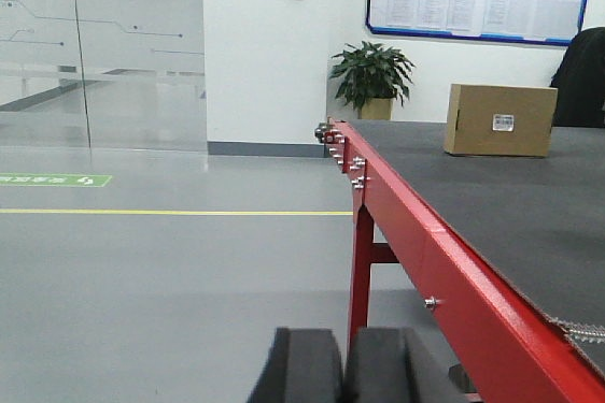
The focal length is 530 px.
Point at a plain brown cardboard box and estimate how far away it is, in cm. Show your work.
Position in the image: (472, 134)
Edges: (498, 154), (501, 86)
Size in the image = √((501 − 498)² + (154 − 86)²) = 68 px
Actual size ≈ 13.5 cm
Depth = focal length × actual size / size in the image = 530 × 13.5 / 68 = 105.2 cm
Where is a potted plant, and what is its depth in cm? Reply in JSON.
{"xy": [374, 72], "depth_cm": 418.8}
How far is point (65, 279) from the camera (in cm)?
212.3
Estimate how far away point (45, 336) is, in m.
1.741
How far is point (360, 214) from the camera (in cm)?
123.4
